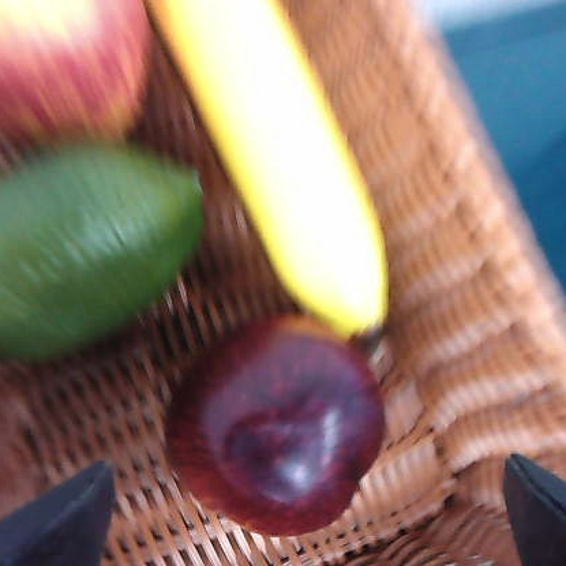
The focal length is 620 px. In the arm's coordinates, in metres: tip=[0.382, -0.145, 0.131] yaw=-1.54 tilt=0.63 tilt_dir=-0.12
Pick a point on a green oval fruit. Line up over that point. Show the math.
Green oval fruit: pixel (57, 250)
Spot straight below the gripper: (300, 479)
Error right in the picture ≈ -0.065 m
Error up in the picture ≈ 0.060 m
Picture right, in the arm's axes = (cos(yaw), sin(yaw)) = (cos(-1.54), sin(-1.54)) = (0.031, -1.000)
Picture up, in the arm's axes = (-sin(yaw), cos(yaw)) = (1.000, 0.031)
Move = error right × picture right + error up × picture up = -0.065 × (0.031, -1.000) + 0.060 × (1.000, 0.031) = (0.058, 0.067) m
New position = tip + move = (0.382, -0.145) + (0.058, 0.067) = (0.440, -0.078) m
Distance to move = √(0.058² + 0.067²) = 0.089 m
Lined up to begin with (within 0.02 m)? 0.089 ≥ 0.02, so no
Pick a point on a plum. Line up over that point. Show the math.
Plum: pixel (277, 426)
Spot straight below the gripper: (300, 479)
Error right in the picture ≈ -0.006 m
Error up in the picture ≈ 0.013 m
Picture right, in the arm's axes = (cos(yaw), sin(yaw)) = (cos(-1.54), sin(-1.54)) = (0.031, -1.000)
Picture up, in the arm's axes = (-sin(yaw), cos(yaw)) = (1.000, 0.031)
Move = error right × picture right + error up × picture up = -0.006 × (0.031, -1.000) + 0.013 × (1.000, 0.031) = (0.013, 0.006) m
New position = tip + move = (0.382, -0.145) + (0.013, 0.006) = (0.395, -0.139) m
Distance to move = √(0.013² + 0.006²) = 0.014 m
Lined up to begin with (within 0.02 m)? 0.014 < 0.02, so yes
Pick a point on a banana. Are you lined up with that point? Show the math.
Banana: pixel (281, 150)
Spot straight below the gripper: (300, 479)
Error right in the picture ≈ -0.005 m
Error up in the picture ≈ 0.100 m
Picture right, in the arm's axes = (cos(yaw), sin(yaw)) = (cos(-1.54), sin(-1.54)) = (0.031, -1.000)
Picture up, in the arm's axes = (-sin(yaw), cos(yaw)) = (1.000, 0.031)
Move = error right × picture right + error up × picture up = -0.005 × (0.031, -1.000) + 0.100 × (1.000, 0.031) = (0.100, 0.008) m
New position = tip + move = (0.382, -0.145) + (0.100, 0.008) = (0.482, -0.137) m
Distance to move = √(0.100² + 0.008²) = 0.100 m
Lined up (within 0.02 m)? 0.100 ≥ 0.02, so no
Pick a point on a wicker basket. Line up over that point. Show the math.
Wicker basket: pixel (465, 341)
Spot straight below the gripper: (300, 479)
Error right in the picture ≈ 0.056 m
Error up in the picture ≈ 0.043 m
Picture right, in the arm's axes = (cos(yaw), sin(yaw)) = (cos(-1.54), sin(-1.54)) = (0.031, -1.000)
Picture up, in the arm's axes = (-sin(yaw), cos(yaw)) = (1.000, 0.031)
Move = error right × picture right + error up × picture up = 0.056 × (0.031, -1.000) + 0.043 × (1.000, 0.031) = (0.045, -0.055) m
New position = tip + move = (0.382, -0.145) + (0.045, -0.055) = (0.427, -0.200) m
Distance to move = √(0.045² + (-0.055)²) = 0.071 m
Lined up to begin with (within 0.02 m)? 0.071 ≥ 0.02, so no
